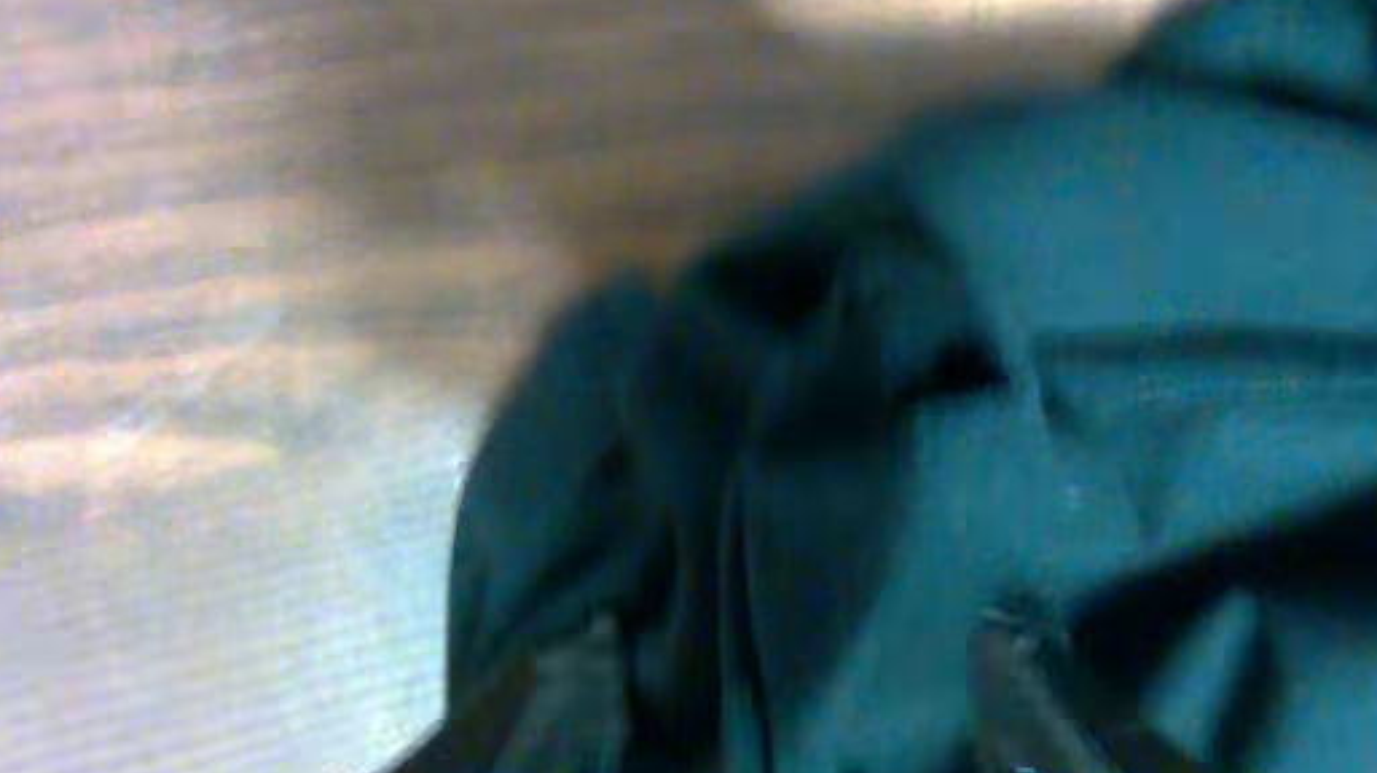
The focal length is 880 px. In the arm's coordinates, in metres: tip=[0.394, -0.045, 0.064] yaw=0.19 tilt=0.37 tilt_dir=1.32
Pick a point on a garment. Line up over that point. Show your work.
Garment: pixel (1179, 355)
Where the gripper would land: (746, 517)
Offset right in the picture ≈ 0.083 m
Offset up in the picture ≈ 0.025 m
Picture right, in the arm's axes = (cos(yaw), sin(yaw)) = (cos(0.19), sin(0.19)) = (0.982, 0.189)
Picture up, in the arm's axes = (-sin(yaw), cos(yaw)) = (-0.189, 0.982)
Move = offset right × picture right + offset up × picture up = 0.083 × (0.982, 0.189) + 0.025 × (-0.189, 0.982) = (0.077, 0.040) m
New position = tip + move = (0.394, -0.045) + (0.077, 0.040) = (0.471, -0.005) m
Length of the move = √(0.077² + 0.040²) = 0.087 m
Lined up before moving (within 0.02 m)? 0.087 ≥ 0.02, so no
